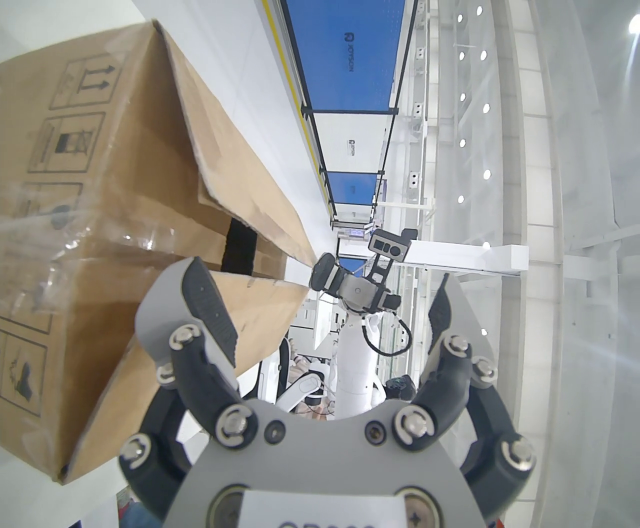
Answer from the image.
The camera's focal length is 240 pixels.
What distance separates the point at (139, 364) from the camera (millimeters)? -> The depth is 126 millimetres.
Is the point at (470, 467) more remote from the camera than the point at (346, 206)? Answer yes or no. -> No
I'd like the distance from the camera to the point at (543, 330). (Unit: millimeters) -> I'd say 3919 millimetres.
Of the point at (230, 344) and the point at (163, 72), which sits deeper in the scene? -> The point at (163, 72) is the farther one.
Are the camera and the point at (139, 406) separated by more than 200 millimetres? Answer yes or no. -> No
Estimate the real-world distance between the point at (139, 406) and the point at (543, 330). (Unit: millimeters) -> They're about 5500 millimetres apart.
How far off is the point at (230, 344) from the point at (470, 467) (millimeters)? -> Just about 91 millimetres.
